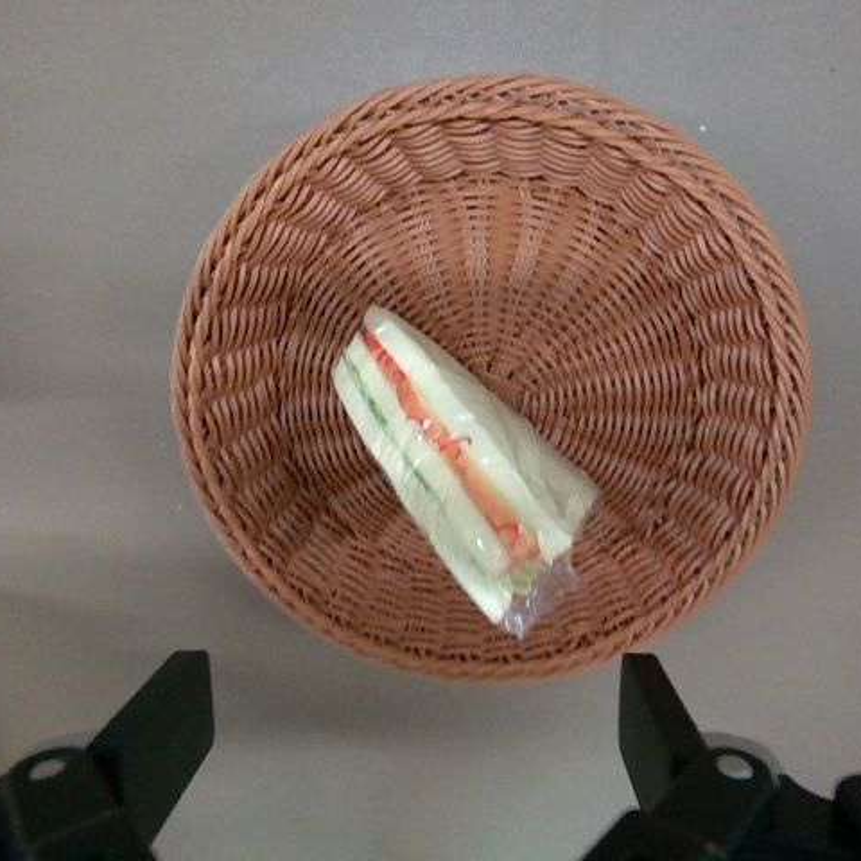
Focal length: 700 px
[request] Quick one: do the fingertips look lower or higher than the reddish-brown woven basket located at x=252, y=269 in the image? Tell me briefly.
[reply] In the image, the fingertips appear lower than the reddish-brown woven basket located at x=252, y=269.
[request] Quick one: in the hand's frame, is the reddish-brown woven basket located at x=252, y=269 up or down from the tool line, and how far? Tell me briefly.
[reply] Shift 4.0 in up.
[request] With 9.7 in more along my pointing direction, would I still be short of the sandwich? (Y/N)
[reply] N
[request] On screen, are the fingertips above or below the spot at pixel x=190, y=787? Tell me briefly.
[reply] In the picture, the fingertips are above the spot at pixel x=190, y=787.
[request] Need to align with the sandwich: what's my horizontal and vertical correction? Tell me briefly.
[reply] 0.3 in right and 0.8 in up should do it.
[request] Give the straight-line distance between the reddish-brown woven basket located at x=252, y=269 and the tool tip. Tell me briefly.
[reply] 8.5 in.
